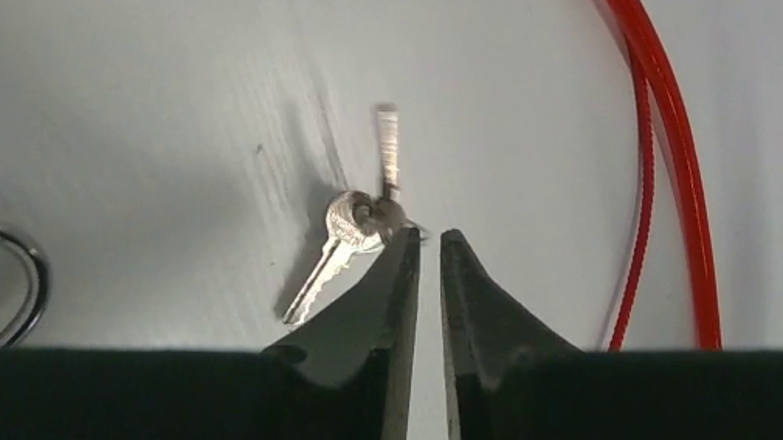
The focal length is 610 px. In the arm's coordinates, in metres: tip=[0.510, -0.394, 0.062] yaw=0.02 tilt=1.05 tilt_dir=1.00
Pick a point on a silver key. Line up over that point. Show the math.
Silver key: pixel (349, 239)
Where the gripper would land: (327, 216)
Gap right in the picture ≈ 0.007 m
Gap up in the picture ≈ -0.008 m
Picture right, in the arm's axes = (cos(yaw), sin(yaw)) = (cos(0.02), sin(0.02)) = (1.000, 0.020)
Picture up, in the arm's axes = (-sin(yaw), cos(yaw)) = (-0.020, 1.000)
Move = gap right × picture right + gap up × picture up = 0.007 × (1.000, 0.020) + (-0.008) × (-0.020, 1.000) = (0.007, -0.008) m
Target = tip + move = (0.510, -0.394) + (0.007, -0.008) = (0.517, -0.402) m
Distance to move = √(0.007² + (-0.008)²) = 0.011 m
Lined up already (within 0.02 m)? 0.011 < 0.02, so yes
